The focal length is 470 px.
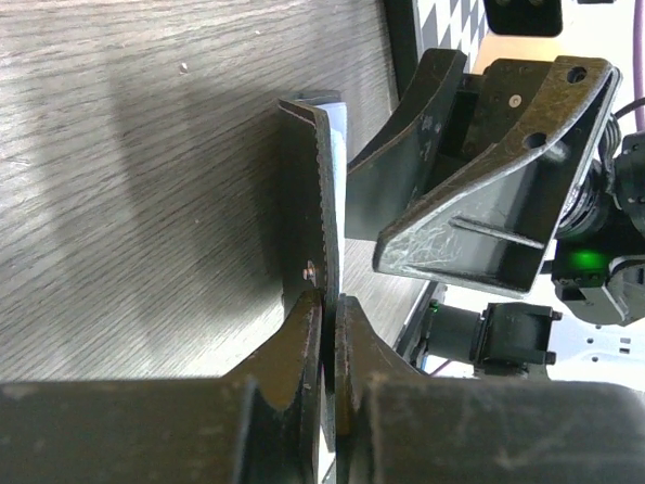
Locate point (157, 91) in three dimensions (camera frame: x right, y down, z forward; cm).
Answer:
(-5.0, -4.6, 14.4)

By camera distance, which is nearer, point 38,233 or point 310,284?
point 38,233

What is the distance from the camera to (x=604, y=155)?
0.24 metres

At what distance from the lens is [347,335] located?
0.333 ft

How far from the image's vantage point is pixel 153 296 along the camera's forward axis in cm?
15.8

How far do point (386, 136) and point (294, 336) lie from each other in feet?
0.46

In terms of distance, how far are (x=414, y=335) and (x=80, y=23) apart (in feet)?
1.48

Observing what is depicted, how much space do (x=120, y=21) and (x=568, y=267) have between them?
283 millimetres

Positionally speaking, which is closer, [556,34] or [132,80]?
[132,80]

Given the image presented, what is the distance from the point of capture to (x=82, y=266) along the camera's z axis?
132 millimetres

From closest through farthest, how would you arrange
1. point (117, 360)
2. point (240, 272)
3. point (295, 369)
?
point (295, 369)
point (117, 360)
point (240, 272)

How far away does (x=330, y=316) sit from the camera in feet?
0.40

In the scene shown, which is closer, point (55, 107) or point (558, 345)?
point (55, 107)

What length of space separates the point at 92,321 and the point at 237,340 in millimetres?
80

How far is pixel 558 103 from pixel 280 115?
111 mm

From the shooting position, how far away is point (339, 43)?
0.816 feet

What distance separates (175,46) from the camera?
0.15 m

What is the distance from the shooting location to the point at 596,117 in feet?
0.60

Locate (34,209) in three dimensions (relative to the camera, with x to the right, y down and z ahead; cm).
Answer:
(-7.1, -0.8, 11.6)

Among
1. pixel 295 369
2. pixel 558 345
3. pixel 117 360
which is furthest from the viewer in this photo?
pixel 558 345

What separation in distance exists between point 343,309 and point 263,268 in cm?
10.3

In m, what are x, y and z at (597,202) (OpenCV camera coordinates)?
(0.153, -0.022, 0.255)

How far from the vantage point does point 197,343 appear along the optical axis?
0.605ft
